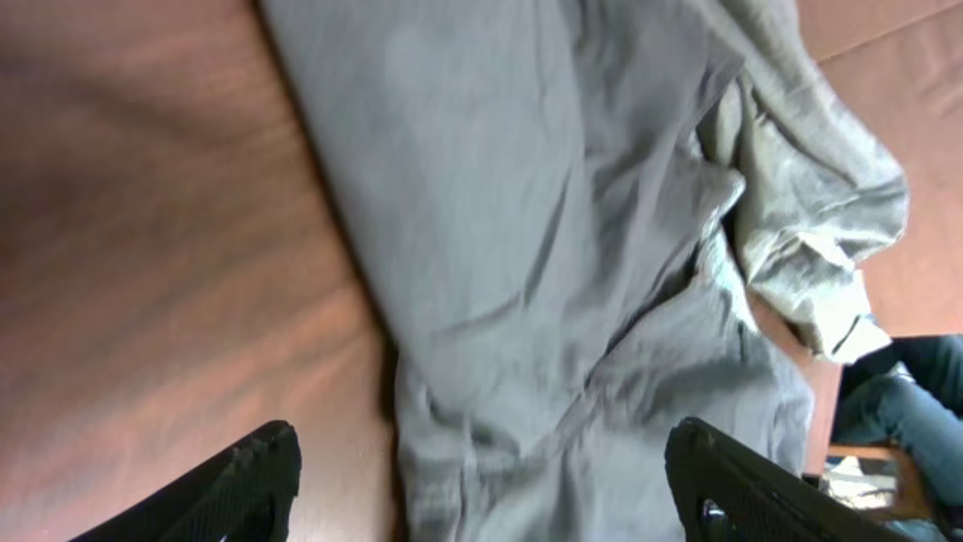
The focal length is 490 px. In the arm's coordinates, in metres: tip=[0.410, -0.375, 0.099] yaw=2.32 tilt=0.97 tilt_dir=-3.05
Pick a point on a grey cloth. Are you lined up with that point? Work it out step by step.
Grey cloth: at (506, 112)
Where the gripper would land if lowered vertically: (283, 423)
Offset right in the picture ≈ 0.057 m
Offset up in the picture ≈ 0.123 m
Picture right, in the arm's axes = (cos(yaw), sin(yaw)) = (cos(2.32), sin(2.32)) = (-0.681, 0.732)
Picture up, in the arm's axes = (-sin(yaw), cos(yaw)) = (-0.732, -0.681)
Move = offset right * picture right + offset up * picture up = 0.057 * (-0.681, 0.732) + 0.123 * (-0.732, -0.681) = (-0.129, -0.042) m
Target = tip + move = (0.410, -0.375) + (-0.129, -0.042) = (0.281, -0.417) m
Distance to move = sqrt((-0.129)^2 + (-0.042)^2) = 0.136 m
Lined up (within 0.02 m)? 0.136 >= 0.02, so no
